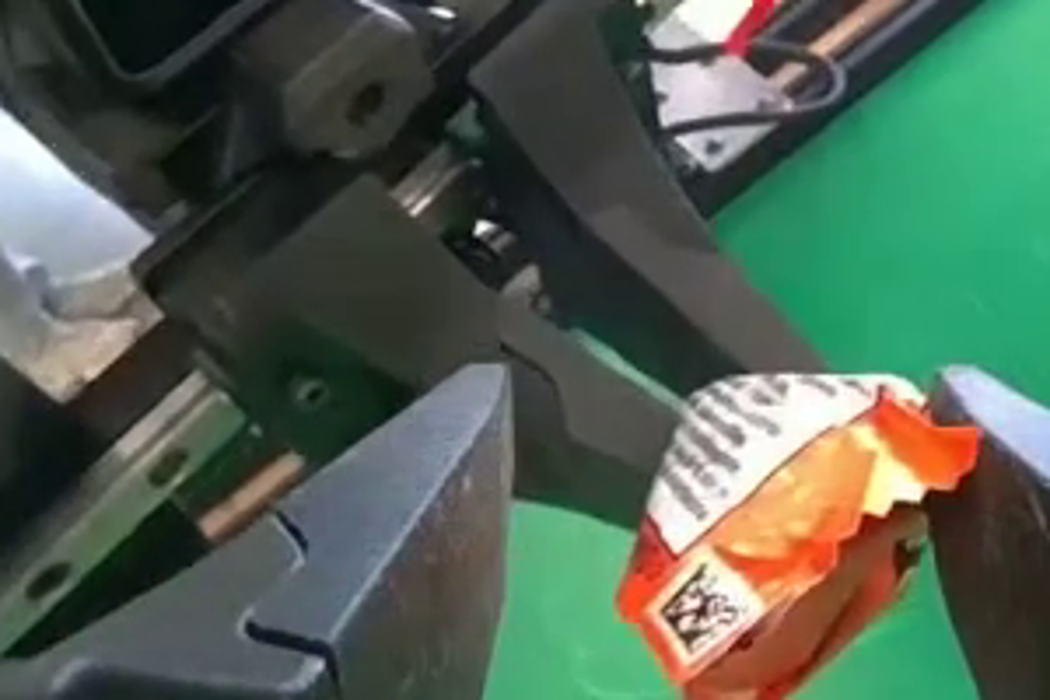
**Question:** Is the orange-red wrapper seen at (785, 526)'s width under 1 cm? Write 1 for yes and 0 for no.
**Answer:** 0

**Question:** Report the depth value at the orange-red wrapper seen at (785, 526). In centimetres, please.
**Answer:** 10 cm

